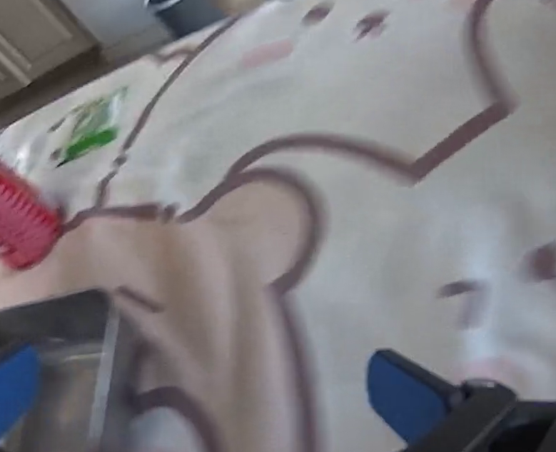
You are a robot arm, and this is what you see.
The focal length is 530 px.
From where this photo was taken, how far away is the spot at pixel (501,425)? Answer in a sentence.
Relative to the camera, the spot at pixel (501,425) sits at a depth of 7.7 centimeters.
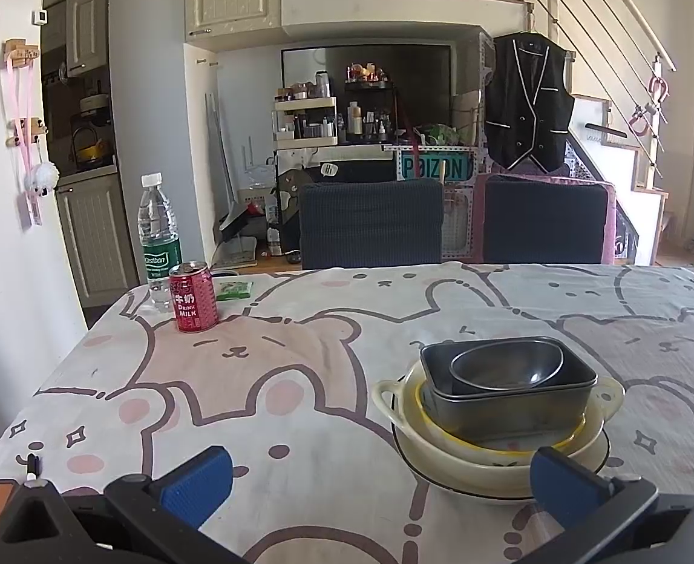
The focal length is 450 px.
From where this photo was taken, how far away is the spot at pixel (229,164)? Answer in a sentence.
Relative to the camera, the spot at pixel (229,164) sits at a depth of 265.2 centimeters.
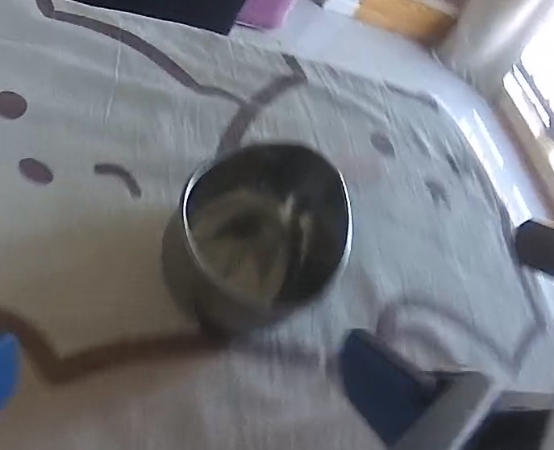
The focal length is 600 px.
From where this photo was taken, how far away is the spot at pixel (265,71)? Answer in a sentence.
Relative to the camera, the spot at pixel (265,71) sits at a depth of 43.3 centimeters.
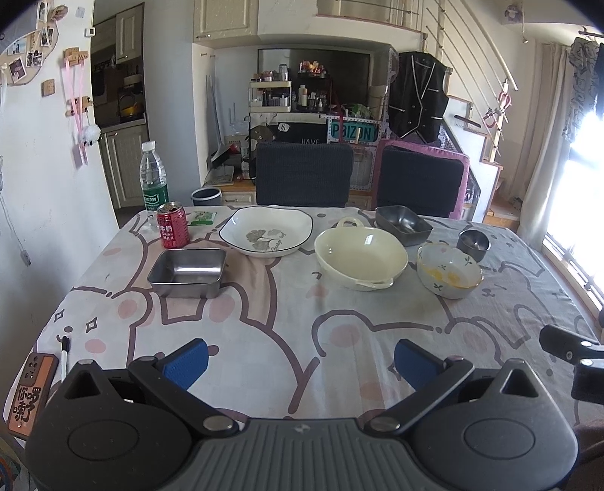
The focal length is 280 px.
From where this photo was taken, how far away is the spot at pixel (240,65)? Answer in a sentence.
Relative to the camera, the spot at pixel (240,65) sits at a depth of 192.5 centimeters.
